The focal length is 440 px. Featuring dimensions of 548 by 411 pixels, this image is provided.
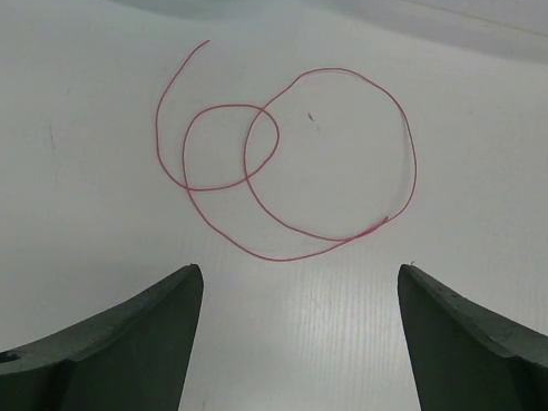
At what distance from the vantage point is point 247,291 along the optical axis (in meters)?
0.31

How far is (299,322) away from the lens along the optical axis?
305 millimetres

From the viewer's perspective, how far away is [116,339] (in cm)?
8.5

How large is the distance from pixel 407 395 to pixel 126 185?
249 mm

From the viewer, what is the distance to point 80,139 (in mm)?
318

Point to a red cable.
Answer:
(410, 163)

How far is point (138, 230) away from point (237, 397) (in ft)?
0.43

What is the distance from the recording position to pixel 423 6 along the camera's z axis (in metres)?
0.37

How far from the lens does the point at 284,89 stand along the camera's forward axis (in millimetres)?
341

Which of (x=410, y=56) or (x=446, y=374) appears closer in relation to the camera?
(x=446, y=374)

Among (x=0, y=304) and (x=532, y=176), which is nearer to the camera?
(x=0, y=304)

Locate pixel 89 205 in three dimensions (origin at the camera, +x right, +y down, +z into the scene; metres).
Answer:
(-0.126, 0.000, 0.309)

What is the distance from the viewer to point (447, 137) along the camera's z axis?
34.7 centimetres

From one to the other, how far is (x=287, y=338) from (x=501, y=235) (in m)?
0.19

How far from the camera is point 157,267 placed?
0.30 m

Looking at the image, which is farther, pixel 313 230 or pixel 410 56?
pixel 410 56

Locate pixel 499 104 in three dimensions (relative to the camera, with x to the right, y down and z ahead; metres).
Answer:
(0.191, -0.086, 0.359)

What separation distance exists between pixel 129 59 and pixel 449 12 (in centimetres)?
26.4
